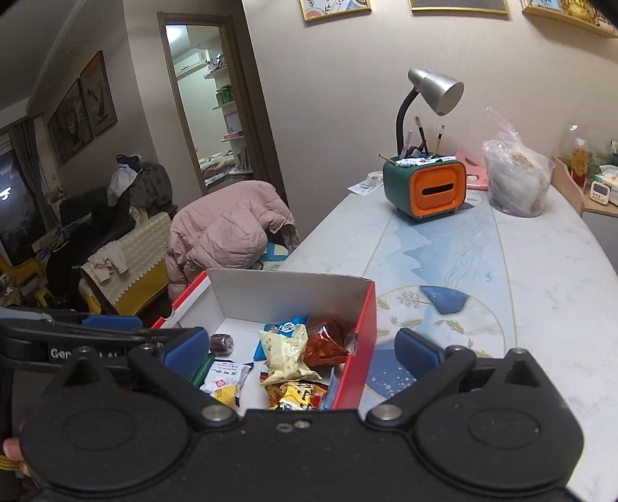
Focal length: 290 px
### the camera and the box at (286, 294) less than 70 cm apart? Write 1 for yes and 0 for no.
1

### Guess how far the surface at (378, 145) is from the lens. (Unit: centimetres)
Somewhere near 109.6 cm.

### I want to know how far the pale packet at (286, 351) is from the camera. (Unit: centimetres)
Roughly 31.8 cm from the viewpoint.

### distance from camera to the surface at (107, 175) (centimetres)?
About 215.8 cm.

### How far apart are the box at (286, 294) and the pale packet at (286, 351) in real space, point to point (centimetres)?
About 12.3 cm.

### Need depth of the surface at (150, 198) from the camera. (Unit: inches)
About 67.8 in from the camera.

